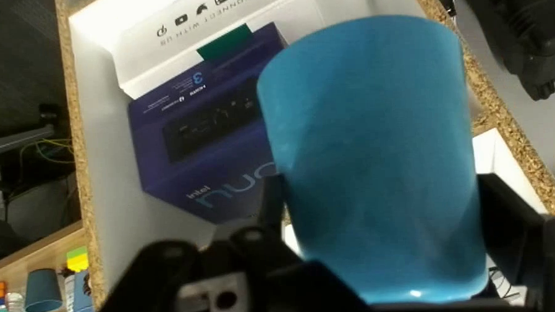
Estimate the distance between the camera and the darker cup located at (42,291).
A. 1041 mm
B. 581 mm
A
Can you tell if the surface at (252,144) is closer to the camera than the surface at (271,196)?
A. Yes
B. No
B
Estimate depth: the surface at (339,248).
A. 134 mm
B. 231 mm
A
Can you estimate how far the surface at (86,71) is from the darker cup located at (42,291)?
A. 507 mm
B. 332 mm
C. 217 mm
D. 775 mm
D
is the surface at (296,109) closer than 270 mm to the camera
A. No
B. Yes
B
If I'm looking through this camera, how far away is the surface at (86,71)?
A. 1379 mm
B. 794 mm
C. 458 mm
C
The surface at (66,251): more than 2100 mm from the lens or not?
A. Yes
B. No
B
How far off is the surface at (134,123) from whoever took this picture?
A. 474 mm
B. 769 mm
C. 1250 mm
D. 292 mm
A
